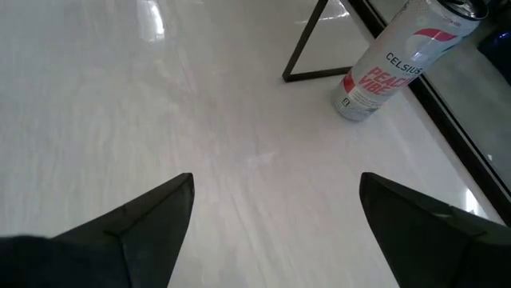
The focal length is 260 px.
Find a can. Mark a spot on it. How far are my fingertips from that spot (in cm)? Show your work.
Where the fingertips would meet: pixel (280, 188), depth ≈ 10.9 cm
Can: pixel (428, 27), depth ≈ 21.0 cm
Forward = object depth − fingertip depth = 21.0 − 10.9 = 10.1 cm
Right of the fingertips ≈ 13.2 cm
Down from the fingertips ≈ -11.4 cm
Straight-line distance = √(forward² + right² + down²) = √(10.1² + 13.2² + (-11.4)²) = 20.2 cm
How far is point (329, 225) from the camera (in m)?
0.26
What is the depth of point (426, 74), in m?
0.39
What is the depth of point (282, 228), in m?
0.25
